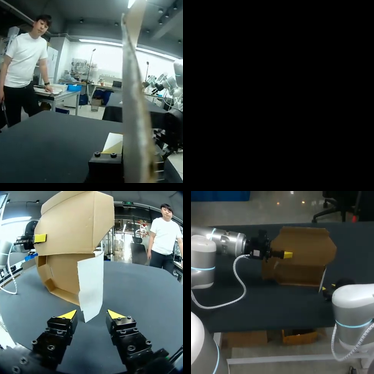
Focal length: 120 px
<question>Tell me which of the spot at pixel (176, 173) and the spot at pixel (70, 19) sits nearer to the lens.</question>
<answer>The spot at pixel (176, 173)</answer>
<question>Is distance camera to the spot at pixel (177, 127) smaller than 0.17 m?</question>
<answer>No</answer>
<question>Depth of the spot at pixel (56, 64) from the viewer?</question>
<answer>Around 4.34 m</answer>
